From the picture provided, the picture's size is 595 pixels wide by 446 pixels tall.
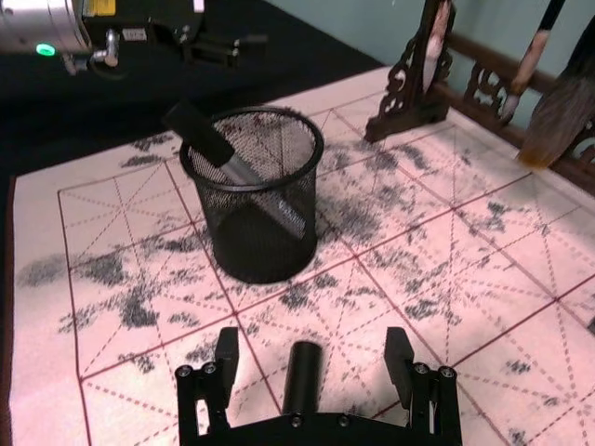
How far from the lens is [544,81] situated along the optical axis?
25.3 centimetres

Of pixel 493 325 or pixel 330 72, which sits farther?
pixel 330 72

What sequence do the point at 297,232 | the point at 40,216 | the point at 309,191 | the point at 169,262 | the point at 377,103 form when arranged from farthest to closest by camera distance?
the point at 377,103, the point at 40,216, the point at 169,262, the point at 297,232, the point at 309,191

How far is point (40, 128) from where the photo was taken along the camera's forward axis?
1.432 ft

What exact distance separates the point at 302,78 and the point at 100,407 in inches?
17.26

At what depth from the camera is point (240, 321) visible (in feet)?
0.837

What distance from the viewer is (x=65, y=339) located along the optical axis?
9.78 inches

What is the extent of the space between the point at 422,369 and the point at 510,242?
205mm

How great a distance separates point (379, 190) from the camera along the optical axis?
341mm

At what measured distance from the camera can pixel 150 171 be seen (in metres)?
0.374

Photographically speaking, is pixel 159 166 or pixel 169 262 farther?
pixel 159 166

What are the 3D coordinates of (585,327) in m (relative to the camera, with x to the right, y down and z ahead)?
(0.193, 0.069, 0.241)

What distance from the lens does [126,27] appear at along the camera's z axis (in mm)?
303

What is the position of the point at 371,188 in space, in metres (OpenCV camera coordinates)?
(0.071, -0.033, 0.344)

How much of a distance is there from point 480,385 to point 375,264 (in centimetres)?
10.5

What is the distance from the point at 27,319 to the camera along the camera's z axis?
0.260 meters

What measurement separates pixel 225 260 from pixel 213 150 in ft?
0.276

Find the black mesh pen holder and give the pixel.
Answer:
(265,231)
